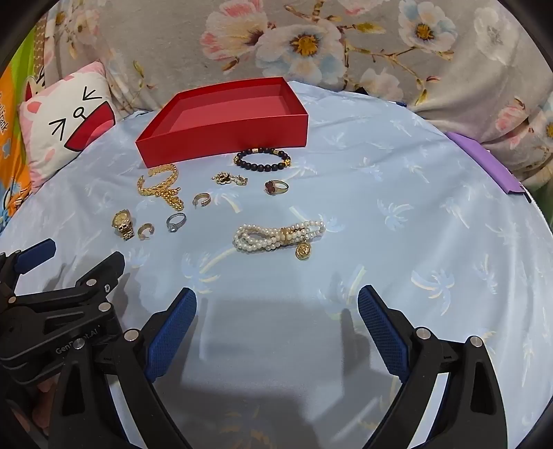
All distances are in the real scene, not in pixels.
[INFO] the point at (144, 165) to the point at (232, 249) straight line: 232 mm
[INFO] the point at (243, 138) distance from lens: 262 mm
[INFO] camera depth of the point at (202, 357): 109 mm
